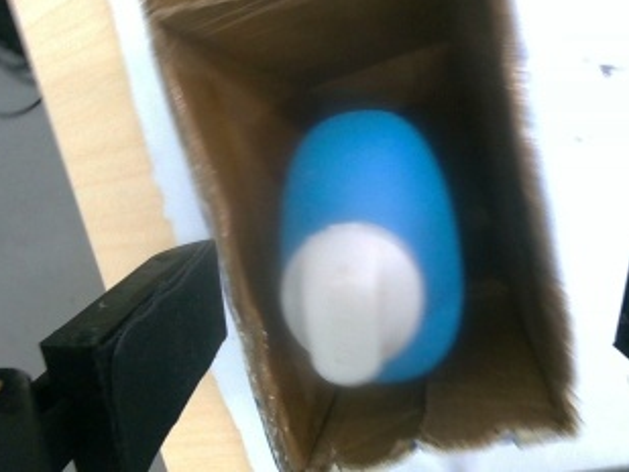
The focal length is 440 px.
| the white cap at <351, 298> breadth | 0.033 metres |
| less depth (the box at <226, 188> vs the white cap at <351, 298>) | The white cap |
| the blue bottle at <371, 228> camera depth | 0.101 metres |
